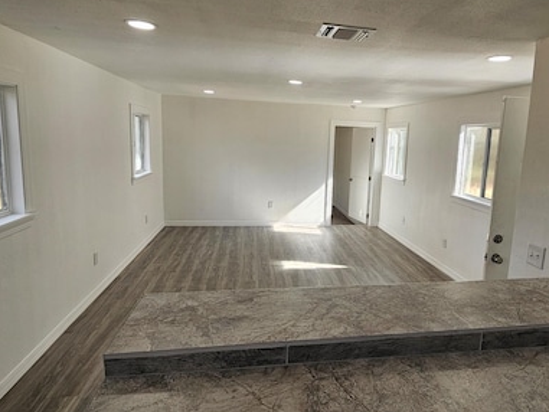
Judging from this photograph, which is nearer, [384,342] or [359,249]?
[384,342]

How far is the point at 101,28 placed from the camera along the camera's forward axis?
95.1 inches

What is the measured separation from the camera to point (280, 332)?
1.22 metres

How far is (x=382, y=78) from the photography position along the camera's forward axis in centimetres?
361

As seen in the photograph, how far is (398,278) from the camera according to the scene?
180 inches

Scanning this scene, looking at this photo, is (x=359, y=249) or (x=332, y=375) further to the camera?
(x=359, y=249)

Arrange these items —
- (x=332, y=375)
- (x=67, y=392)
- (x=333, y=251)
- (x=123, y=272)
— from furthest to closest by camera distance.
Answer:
(x=333, y=251) > (x=123, y=272) > (x=67, y=392) > (x=332, y=375)

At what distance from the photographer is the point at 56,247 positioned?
10.7ft

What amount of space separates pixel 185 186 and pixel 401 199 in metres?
3.73

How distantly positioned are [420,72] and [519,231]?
1.64 meters

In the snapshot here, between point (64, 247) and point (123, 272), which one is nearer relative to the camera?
point (64, 247)

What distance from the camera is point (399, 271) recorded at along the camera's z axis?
484cm

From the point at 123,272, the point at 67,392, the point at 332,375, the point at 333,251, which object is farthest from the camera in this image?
the point at 333,251

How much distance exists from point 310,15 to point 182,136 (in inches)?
209

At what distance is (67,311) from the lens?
3425 millimetres

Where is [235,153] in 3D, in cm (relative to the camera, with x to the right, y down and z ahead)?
(-64, -93, 704)

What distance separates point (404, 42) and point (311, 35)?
22.3 inches

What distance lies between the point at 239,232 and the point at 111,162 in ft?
8.97

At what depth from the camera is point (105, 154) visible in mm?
4269

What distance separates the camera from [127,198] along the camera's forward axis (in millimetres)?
5068

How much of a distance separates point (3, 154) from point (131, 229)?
2.68 m

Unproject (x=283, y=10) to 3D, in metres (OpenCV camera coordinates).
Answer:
(0.05, -0.93, 1.88)

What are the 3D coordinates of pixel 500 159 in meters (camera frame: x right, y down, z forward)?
(1.76, -0.36, 2.86)
